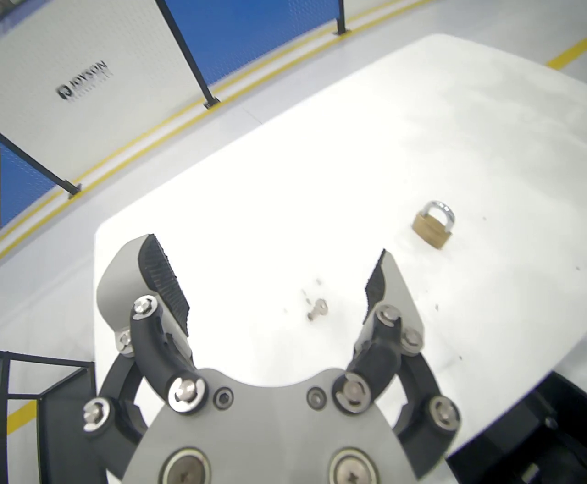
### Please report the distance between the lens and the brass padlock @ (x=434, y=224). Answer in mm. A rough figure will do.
It's 255mm away.

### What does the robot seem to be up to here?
Probably reaching for a small metal item

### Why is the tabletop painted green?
It isn't green; it's white.

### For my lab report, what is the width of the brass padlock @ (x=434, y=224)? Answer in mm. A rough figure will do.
Close to 42mm.

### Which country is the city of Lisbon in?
Portugal

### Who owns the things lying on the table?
I can't tell who owns them from a photo.

